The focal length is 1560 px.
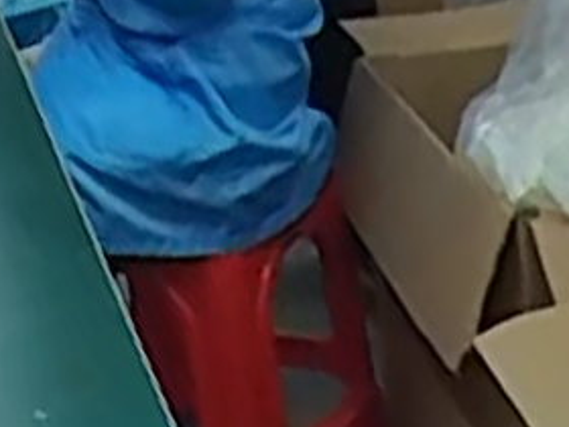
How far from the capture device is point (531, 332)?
1.151 metres

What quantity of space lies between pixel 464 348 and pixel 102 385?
0.873m

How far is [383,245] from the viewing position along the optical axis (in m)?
1.643

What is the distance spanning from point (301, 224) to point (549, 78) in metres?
0.433

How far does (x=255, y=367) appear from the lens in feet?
6.260

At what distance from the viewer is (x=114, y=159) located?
1616mm

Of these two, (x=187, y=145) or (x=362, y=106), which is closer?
(x=187, y=145)

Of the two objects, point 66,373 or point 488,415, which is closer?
point 66,373

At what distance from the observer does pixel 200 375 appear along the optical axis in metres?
1.891

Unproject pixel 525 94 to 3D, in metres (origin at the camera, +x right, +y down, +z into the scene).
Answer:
(0.221, -0.110, 1.450)

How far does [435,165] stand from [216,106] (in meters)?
0.241

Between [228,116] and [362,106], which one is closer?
[228,116]

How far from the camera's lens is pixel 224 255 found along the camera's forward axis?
1.809 meters

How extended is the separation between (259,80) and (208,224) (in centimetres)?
17.0

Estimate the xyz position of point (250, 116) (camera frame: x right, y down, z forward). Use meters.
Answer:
(-0.036, -0.104, 1.671)

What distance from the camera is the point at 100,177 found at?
63.98 inches

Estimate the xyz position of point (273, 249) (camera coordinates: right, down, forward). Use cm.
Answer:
(-1.3, 4.1, 182.5)

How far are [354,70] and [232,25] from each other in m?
0.346

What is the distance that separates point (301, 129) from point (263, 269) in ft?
0.613

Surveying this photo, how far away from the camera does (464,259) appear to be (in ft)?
5.147

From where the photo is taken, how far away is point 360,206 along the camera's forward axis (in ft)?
5.713

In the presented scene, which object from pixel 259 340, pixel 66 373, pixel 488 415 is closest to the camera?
pixel 66 373

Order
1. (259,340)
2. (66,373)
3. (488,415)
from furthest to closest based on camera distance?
1. (259,340)
2. (488,415)
3. (66,373)
